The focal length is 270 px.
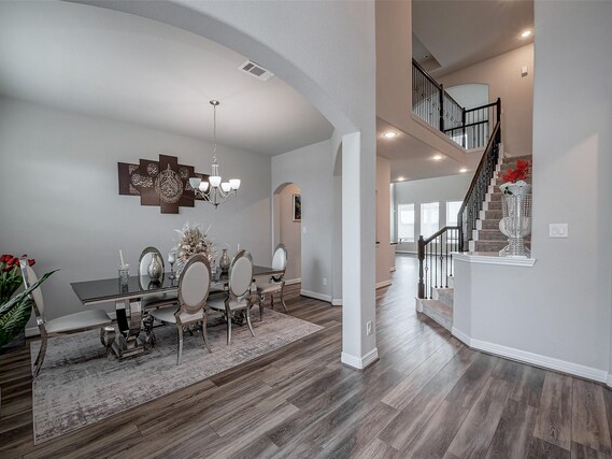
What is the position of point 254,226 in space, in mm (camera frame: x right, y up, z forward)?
(-1154, 73, 5923)

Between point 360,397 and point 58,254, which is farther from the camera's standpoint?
point 58,254

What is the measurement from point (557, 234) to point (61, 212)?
5.78 meters

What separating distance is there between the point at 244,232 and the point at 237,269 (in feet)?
8.59

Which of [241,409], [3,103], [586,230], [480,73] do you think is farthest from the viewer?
[480,73]

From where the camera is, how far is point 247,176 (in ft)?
19.1

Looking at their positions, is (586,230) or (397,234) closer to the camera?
(586,230)

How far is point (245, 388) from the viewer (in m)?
2.26

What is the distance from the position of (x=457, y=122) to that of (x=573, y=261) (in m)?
6.16

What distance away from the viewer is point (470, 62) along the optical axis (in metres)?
7.83

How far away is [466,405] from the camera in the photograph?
6.83 ft

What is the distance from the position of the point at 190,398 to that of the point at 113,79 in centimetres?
334

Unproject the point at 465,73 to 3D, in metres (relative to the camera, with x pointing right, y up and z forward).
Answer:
(4.57, 4.51, 8.10)

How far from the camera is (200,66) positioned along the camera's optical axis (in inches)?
108

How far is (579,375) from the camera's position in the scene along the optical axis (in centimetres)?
251

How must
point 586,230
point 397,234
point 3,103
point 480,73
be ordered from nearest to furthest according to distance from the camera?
point 586,230 < point 3,103 < point 480,73 < point 397,234

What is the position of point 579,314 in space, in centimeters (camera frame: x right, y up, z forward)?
(240, -75, 253)

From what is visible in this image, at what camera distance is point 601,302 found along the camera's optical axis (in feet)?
8.01

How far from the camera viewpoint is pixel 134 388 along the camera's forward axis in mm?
2244

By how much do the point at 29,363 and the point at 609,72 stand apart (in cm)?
598

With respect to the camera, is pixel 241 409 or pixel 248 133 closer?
pixel 241 409

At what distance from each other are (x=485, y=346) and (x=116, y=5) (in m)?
4.01

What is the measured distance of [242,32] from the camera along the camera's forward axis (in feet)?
5.37
